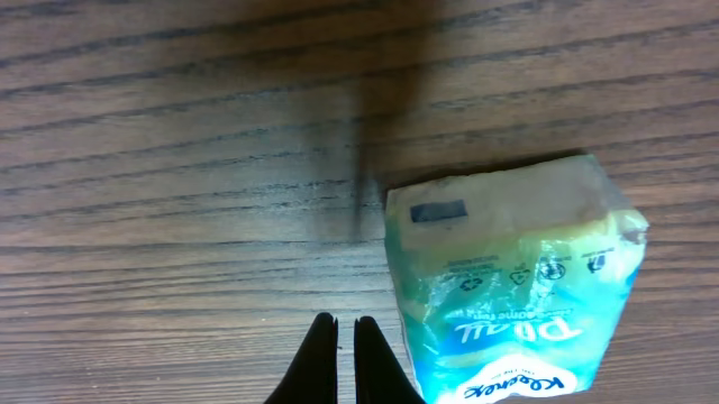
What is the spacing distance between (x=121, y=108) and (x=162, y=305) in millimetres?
70

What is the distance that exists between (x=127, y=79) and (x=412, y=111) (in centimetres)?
6.1

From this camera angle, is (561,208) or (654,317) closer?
(561,208)

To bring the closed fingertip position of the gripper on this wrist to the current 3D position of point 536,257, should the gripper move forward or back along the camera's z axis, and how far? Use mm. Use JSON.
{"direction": "back", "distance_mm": 22}

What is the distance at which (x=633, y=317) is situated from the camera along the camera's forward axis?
0.440 feet

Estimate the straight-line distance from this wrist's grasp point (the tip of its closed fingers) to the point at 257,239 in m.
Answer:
0.038

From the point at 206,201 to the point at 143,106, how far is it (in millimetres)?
27

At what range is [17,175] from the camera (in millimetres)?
88

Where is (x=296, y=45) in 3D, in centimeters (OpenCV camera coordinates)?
(-1.2, -3.1, 7.3)

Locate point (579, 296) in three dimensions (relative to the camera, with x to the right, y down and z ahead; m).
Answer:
(0.048, 0.021, 0.078)

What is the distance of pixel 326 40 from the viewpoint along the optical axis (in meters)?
0.072

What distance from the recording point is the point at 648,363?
0.155m

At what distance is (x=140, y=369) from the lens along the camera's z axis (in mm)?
143

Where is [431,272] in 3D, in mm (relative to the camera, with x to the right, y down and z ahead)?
(16, 15, 76)

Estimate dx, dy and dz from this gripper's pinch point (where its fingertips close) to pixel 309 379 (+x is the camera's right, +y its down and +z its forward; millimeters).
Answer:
(-8, -4, -33)

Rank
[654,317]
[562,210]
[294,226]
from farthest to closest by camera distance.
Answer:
1. [654,317]
2. [294,226]
3. [562,210]

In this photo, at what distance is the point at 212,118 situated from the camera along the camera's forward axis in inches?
3.19

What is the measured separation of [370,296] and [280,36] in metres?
0.084

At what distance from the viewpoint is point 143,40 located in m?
0.071

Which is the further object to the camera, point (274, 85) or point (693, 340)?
point (693, 340)

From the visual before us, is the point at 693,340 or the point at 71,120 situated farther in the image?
the point at 693,340

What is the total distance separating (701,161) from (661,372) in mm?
119

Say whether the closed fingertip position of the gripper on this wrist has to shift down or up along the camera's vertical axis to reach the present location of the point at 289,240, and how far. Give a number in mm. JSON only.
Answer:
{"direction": "up", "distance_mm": 23}

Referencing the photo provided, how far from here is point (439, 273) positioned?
0.248ft

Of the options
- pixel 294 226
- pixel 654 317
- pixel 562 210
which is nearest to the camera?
pixel 562 210

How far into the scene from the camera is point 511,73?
0.254 feet

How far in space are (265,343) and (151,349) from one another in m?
0.043
